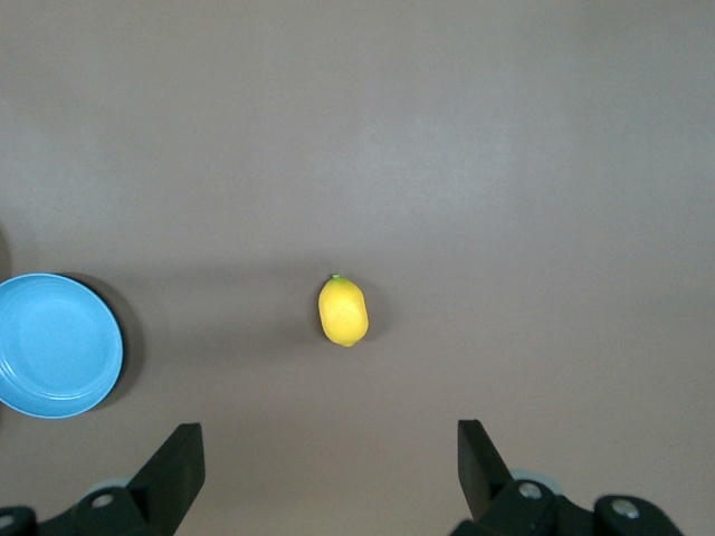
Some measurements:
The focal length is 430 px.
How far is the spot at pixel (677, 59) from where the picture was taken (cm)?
54.4 centimetres
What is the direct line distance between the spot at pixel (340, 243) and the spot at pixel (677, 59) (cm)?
49.0 centimetres
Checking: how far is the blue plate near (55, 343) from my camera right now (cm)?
58.1 centimetres
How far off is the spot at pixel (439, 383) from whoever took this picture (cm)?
60.1 centimetres
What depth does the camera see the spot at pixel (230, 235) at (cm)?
57.2 centimetres
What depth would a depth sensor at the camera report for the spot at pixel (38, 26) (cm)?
53.7 centimetres
